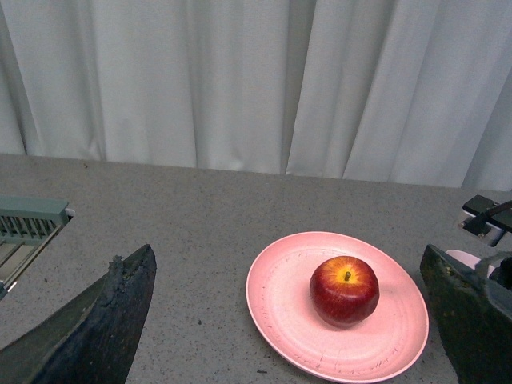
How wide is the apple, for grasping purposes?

About 8.0 centimeters.

